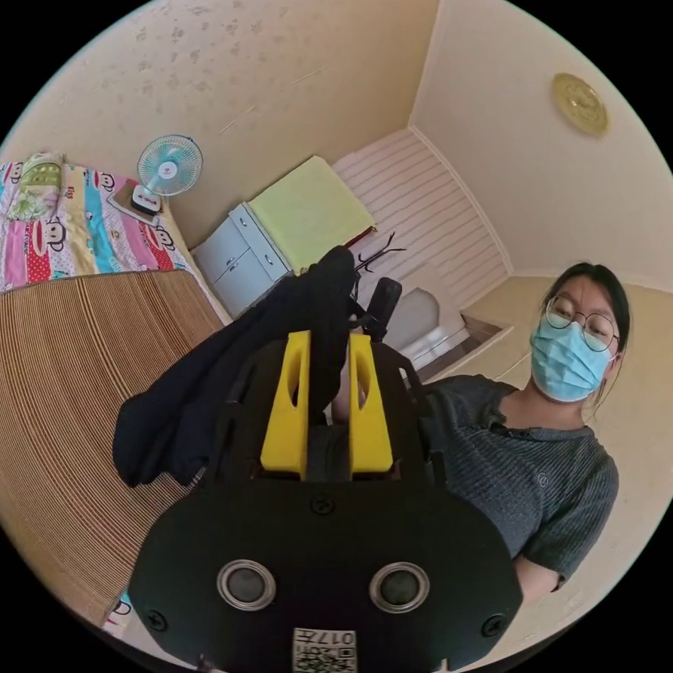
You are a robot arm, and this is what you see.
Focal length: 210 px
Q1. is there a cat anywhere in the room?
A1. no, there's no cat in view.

Q2. How far from the camera would you say the grey cabinet at (243, 256) is in feet? No need to be exact. Don't use digits.
A2. nine feet

Q3. Tell me how far it is between the grey cabinet at (243, 256) and the spot at (400, 241). (Unit: feet) No need to be exact. Don't use digits.
A3. eight feet

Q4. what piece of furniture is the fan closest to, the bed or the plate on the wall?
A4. the bed

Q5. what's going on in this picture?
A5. a person in a face mask and glasses is in a bedroom behind a black gripper with yellow fingers, with some dark cloth by a bed covered in a striped mat.

